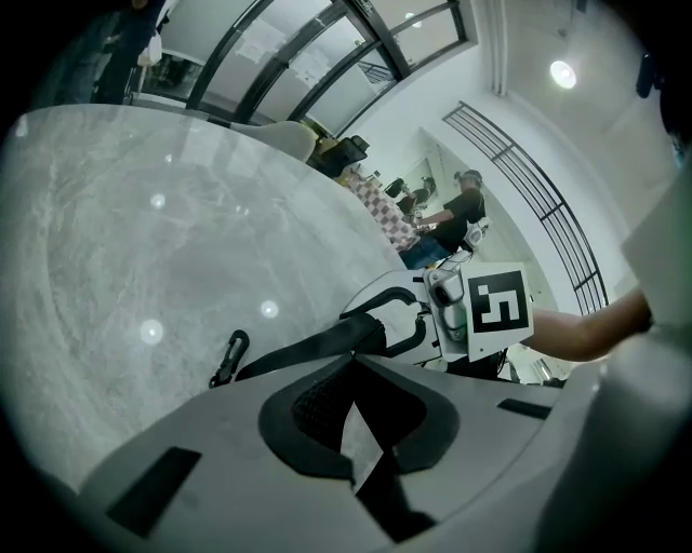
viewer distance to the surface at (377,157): 304.5cm
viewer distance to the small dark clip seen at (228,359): 10.6cm
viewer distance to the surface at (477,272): 12.8cm
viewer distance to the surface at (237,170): 22.4cm
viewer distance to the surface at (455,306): 14.6cm
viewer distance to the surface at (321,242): 29.8cm
